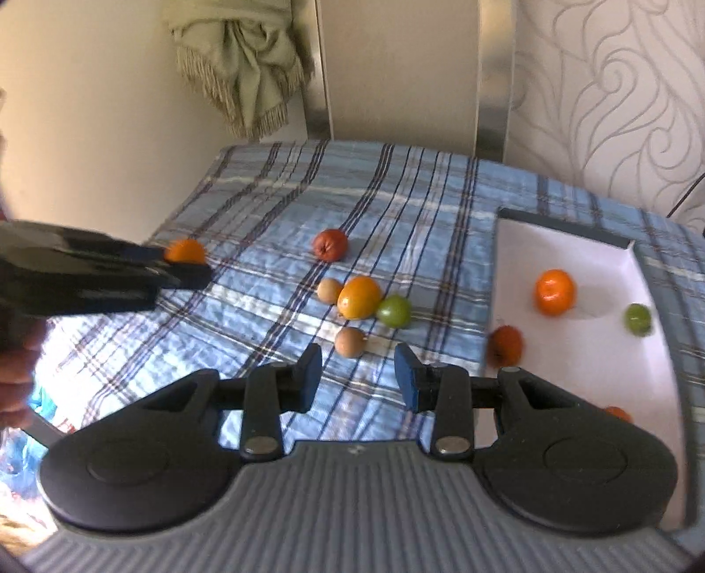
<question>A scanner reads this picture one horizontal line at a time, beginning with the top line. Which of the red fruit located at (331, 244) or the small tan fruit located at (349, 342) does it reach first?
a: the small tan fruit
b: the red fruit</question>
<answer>b</answer>
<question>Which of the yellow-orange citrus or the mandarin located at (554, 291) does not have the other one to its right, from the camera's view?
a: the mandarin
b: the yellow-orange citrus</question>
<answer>a</answer>
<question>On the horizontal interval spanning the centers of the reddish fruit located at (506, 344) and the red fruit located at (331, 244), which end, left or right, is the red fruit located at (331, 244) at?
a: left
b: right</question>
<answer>a</answer>
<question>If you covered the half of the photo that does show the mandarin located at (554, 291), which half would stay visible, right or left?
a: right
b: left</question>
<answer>b</answer>
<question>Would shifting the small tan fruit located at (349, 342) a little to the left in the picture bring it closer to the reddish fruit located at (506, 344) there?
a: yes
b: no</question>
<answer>b</answer>
